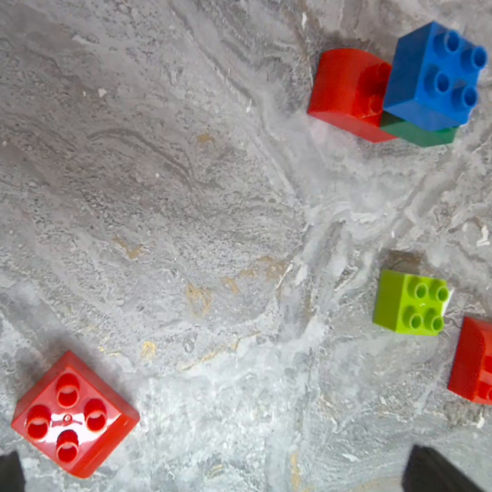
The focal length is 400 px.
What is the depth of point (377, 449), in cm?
24.6
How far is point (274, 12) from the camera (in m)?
0.20
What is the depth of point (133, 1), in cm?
17.7
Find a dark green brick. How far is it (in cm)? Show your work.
Pixel: (417, 131)
Endpoints: (381, 125), (453, 140)
Apparent span = √((453 - 381)² + (140 - 125)²) = 74 px
True span ≈ 3.6 cm
Distance from the camera = focal length × true span / apparent span = 400 × 3.6 / 74 = 19.5 cm
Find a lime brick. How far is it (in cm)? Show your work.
Pixel: (411, 303)
Endpoints: (376, 298), (444, 310)
Apparent span = √((444 - 376)² + (310 - 298)²) = 69 px
True span ≈ 3.9 cm
Distance from the camera = focal length × true span / apparent span = 400 × 3.9 / 69 = 22.6 cm
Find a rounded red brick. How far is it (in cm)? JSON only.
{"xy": [347, 93], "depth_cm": 19.5}
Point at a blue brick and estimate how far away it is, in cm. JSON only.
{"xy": [433, 74], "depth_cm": 16.1}
